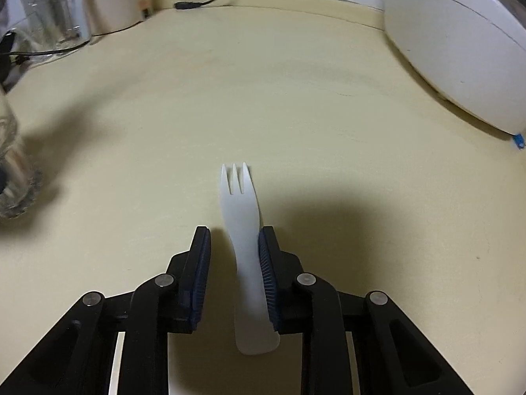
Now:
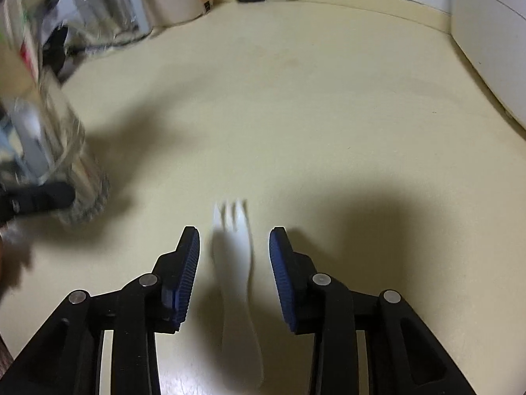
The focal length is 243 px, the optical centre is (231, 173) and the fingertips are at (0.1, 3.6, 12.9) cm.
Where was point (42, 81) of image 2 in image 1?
out of view
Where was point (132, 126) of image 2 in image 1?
[63, 125]
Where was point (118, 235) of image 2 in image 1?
[47, 224]
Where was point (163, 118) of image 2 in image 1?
[92, 117]
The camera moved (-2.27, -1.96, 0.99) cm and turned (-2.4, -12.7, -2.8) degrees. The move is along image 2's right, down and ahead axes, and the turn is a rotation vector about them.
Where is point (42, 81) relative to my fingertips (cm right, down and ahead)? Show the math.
Match in image 1: out of view, so can't triangulate
Estimated depth ~ 11.7 cm
Right of the camera ~ -12.7 cm
Down from the camera ~ -6.2 cm
From the fingertips = (right, down, depth) - fingertips = (-12.7, -6.2, 11.7) - (0.1, 3.6, 12.9) = (-12.8, -9.8, -1.2) cm
If I closed now, would that point be between the fingertips? no
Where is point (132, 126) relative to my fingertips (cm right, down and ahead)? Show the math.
Match in image 1: (63, 125)
Lens distortion: too large to triangulate
Estimated depth ~ 23.1 cm
Right of the camera ~ -10.2 cm
Down from the camera ~ -4.8 cm
From the fingertips = (right, down, depth) - fingertips = (-10.2, -4.8, 23.1) - (0.1, 3.6, 12.9) = (-10.3, -8.4, 10.2) cm
If I closed now, would that point be between the fingertips? no
